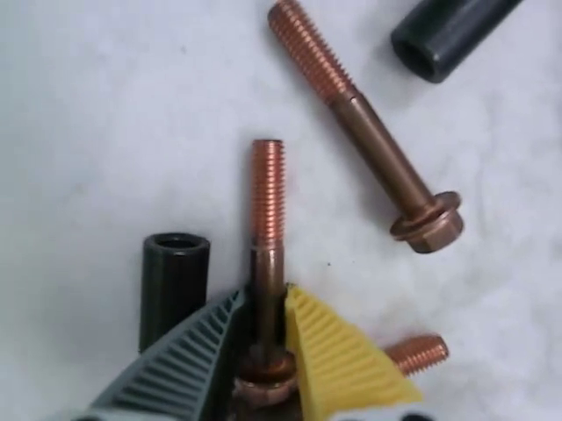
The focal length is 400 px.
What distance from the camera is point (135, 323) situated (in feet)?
0.443

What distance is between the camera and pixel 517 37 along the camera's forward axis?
0.376ft

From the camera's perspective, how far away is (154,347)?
0.093m

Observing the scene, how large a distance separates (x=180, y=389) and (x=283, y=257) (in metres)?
0.046

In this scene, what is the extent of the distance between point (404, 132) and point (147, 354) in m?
0.093

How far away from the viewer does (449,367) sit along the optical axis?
13.9 cm

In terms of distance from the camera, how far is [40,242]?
0.421ft

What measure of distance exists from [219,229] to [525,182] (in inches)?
3.82

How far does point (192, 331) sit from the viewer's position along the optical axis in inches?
3.81

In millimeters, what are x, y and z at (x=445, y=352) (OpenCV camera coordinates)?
(52, 45, 128)

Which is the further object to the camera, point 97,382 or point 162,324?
point 97,382

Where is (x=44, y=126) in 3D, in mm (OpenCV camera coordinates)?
(-72, -25, 119)

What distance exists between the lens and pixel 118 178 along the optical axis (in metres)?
0.123

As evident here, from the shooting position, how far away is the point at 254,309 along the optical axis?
118mm

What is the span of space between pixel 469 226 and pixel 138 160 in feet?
0.349

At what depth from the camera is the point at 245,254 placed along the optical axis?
0.129 meters

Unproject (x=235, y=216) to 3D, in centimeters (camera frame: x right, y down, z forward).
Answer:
(-1.5, 0.2, 12.6)

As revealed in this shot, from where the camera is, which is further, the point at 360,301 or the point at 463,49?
the point at 360,301

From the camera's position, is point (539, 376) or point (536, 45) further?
point (539, 376)

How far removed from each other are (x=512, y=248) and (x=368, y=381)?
0.075 meters

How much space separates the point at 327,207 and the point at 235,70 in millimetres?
50
